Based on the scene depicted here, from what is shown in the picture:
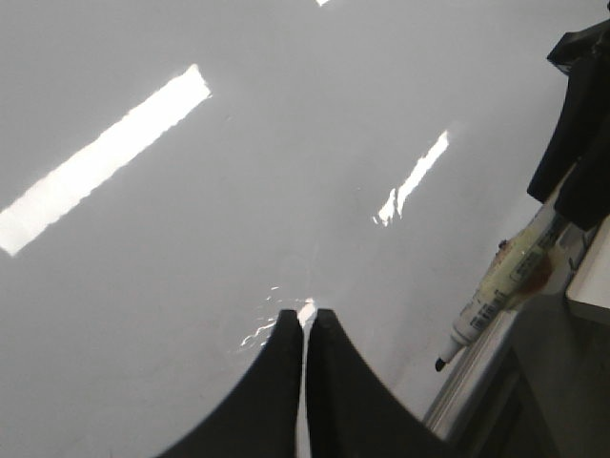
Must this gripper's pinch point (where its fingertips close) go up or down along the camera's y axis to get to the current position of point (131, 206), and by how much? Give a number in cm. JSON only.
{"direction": "up", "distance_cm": 3.5}

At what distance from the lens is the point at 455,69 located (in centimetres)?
44.3

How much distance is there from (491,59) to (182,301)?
1.205ft

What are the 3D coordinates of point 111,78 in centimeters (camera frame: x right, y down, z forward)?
(-14.3, -9.6, 34.7)

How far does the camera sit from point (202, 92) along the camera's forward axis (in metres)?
0.36

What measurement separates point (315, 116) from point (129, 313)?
7.99 inches

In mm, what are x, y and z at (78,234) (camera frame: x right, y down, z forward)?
(-142, 15, 297)

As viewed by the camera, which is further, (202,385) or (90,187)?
(90,187)

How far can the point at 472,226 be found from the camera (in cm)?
37.3

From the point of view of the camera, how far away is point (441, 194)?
38.0 cm

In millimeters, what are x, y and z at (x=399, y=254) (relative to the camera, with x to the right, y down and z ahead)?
(70, 33, 347)

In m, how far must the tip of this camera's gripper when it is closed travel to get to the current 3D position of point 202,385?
0.19

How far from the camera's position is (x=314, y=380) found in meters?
0.09

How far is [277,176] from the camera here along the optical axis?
35.0 centimetres

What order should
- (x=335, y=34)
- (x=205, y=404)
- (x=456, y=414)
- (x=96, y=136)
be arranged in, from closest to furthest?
(x=205, y=404), (x=456, y=414), (x=96, y=136), (x=335, y=34)

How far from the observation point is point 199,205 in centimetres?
32.5

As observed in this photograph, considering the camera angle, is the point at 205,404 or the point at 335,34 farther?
the point at 335,34

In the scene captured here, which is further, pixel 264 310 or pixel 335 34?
pixel 335 34

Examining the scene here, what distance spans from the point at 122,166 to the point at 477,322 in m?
0.24

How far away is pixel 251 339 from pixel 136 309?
72 millimetres

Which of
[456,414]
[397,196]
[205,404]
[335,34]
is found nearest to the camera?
[205,404]

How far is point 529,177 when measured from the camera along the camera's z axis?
0.41 meters

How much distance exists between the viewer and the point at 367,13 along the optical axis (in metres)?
0.45

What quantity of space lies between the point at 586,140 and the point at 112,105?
29.7 centimetres

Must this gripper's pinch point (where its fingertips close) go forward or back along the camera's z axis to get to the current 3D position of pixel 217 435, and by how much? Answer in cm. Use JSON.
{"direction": "back", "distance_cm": 5.3}

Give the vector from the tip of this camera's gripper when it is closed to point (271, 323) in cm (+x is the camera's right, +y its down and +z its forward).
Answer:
(-2.2, 4.1, 18.8)
